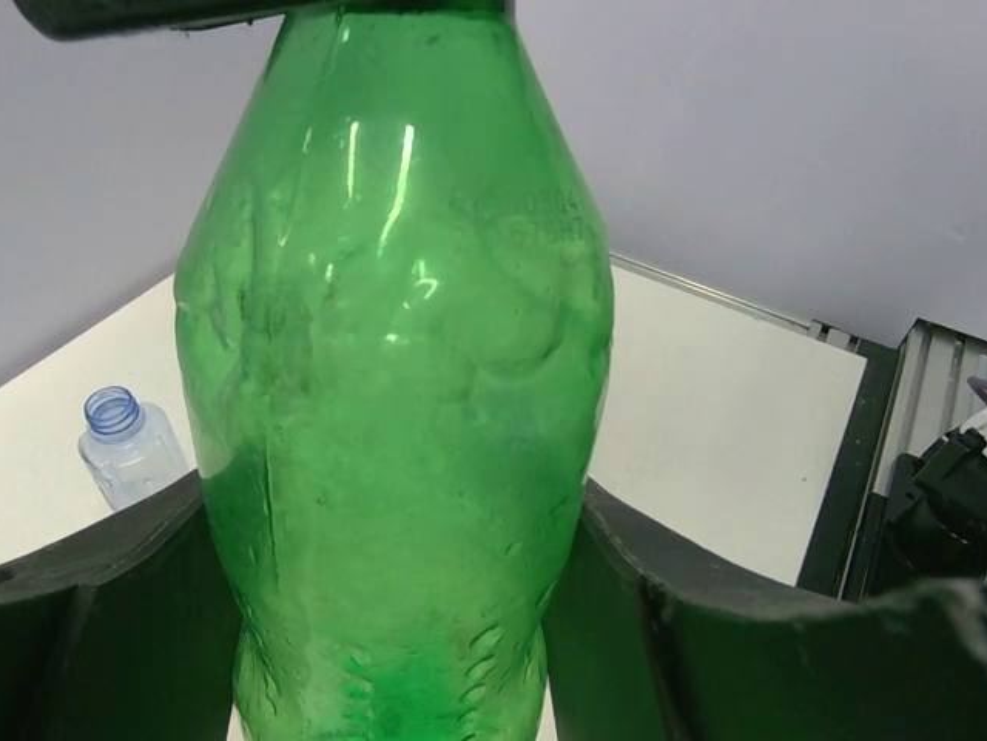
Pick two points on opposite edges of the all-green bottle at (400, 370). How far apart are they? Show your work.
Actual size ≈ 5.6 cm
Edge pixels: (182, 370), (606, 370)
Apparent size = 606 - 182 = 424 px
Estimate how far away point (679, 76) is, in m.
0.699
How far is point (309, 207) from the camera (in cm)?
7.1
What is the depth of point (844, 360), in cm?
68.4
